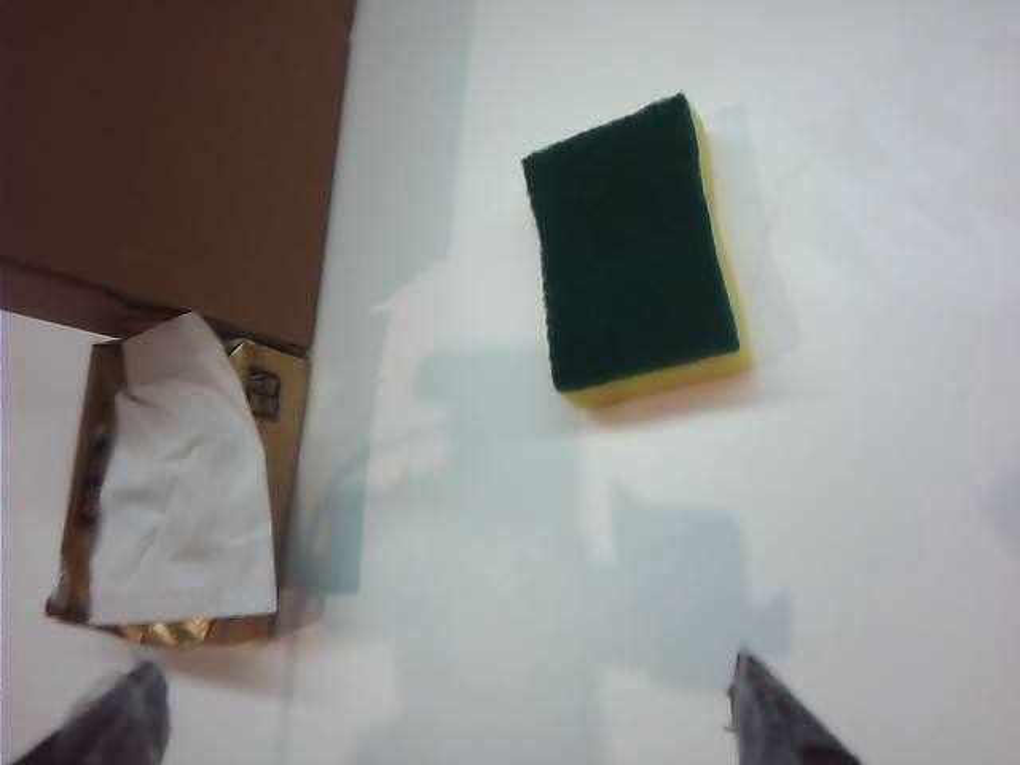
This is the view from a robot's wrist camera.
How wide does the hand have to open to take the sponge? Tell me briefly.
roughly 6.7 centimeters

